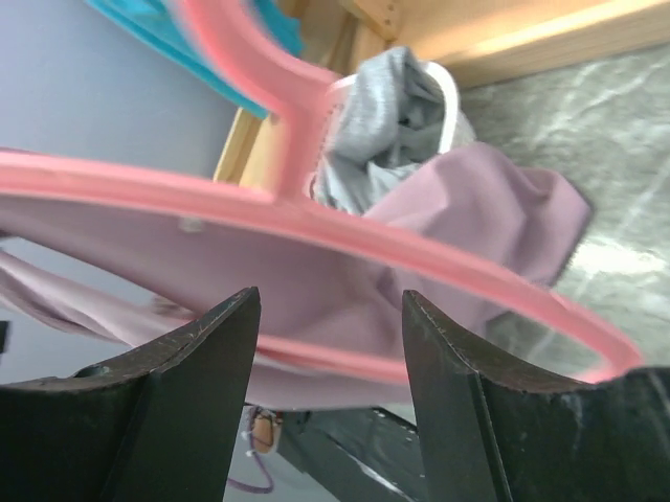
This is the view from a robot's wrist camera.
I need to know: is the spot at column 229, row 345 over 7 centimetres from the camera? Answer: yes
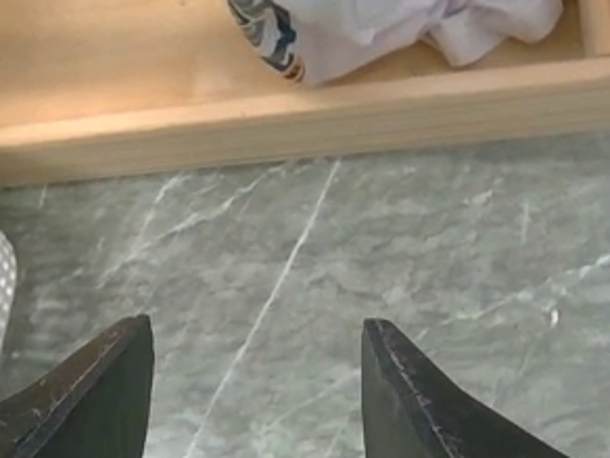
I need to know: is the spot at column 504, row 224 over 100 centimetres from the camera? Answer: no
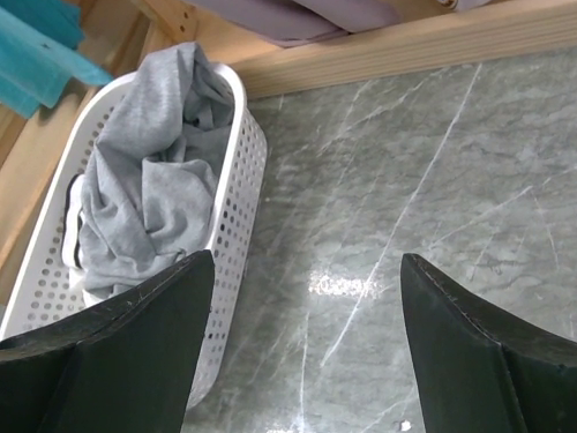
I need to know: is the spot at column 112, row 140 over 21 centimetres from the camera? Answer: yes
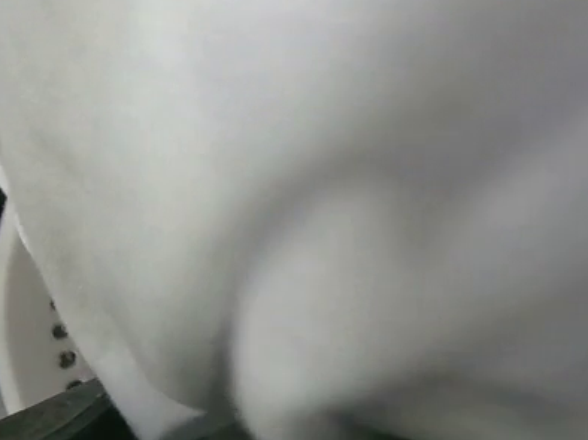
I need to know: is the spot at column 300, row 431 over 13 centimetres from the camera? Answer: no
